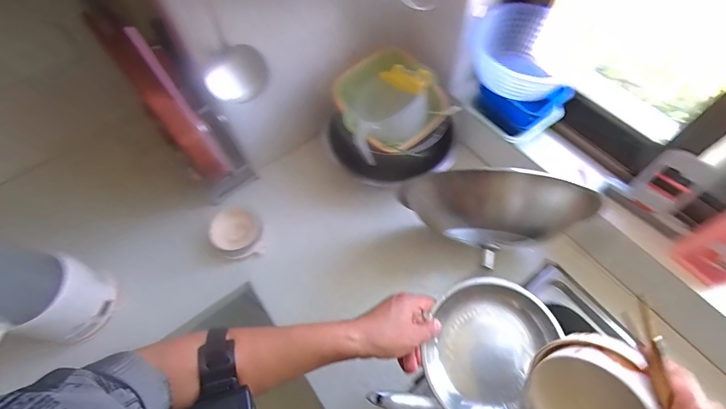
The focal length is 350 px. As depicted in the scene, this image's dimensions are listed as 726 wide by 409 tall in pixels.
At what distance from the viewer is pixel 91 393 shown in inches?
11.31

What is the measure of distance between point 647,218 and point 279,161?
2.459ft

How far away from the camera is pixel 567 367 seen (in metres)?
0.377

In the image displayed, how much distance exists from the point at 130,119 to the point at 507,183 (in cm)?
97.3

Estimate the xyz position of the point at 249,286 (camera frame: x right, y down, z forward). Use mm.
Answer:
(-241, 175, 747)

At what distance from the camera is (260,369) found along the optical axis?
15.26 inches

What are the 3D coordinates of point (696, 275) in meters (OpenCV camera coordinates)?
(0.568, 0.122, 0.598)

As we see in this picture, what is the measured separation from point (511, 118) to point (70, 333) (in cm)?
93.5

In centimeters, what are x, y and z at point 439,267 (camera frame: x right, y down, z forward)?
(16.1, 13.2, 73.9)

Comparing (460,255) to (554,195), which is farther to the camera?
(460,255)

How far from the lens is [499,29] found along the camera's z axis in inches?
26.14

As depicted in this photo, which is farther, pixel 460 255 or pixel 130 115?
pixel 130 115

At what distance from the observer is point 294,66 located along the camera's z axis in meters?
0.729

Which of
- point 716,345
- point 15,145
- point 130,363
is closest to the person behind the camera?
point 130,363

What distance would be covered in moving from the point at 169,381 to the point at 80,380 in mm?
79

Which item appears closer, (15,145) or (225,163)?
(225,163)

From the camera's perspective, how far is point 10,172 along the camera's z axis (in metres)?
0.915

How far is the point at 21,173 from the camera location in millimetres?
930

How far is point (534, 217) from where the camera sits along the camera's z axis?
553mm

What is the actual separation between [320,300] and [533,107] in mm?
597

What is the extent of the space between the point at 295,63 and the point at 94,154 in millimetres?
669

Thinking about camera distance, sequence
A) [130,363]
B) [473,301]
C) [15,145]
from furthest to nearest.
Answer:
[15,145]
[473,301]
[130,363]

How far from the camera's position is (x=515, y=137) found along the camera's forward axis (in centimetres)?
71.5
